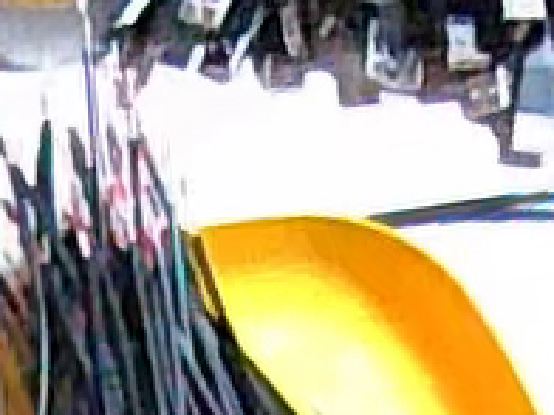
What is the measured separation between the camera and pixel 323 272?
0.475m

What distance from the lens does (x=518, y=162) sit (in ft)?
1.709

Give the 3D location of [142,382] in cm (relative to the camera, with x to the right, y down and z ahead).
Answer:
(-3.2, 4.2, 42.1)

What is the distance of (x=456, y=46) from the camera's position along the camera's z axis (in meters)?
0.525

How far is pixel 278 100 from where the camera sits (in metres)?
0.534

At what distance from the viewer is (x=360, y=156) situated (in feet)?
1.726

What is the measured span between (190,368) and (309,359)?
44mm

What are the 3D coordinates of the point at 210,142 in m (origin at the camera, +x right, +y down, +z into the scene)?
(-0.020, -0.020, 0.526)

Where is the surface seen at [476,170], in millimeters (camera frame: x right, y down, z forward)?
(58, -11, 522)

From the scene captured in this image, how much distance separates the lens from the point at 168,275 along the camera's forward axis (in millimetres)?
442

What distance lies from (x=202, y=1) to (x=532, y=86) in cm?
10.0

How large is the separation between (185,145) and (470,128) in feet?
0.277

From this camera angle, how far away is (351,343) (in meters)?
0.469

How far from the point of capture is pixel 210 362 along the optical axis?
17.32 inches

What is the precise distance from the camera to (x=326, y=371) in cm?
46.5
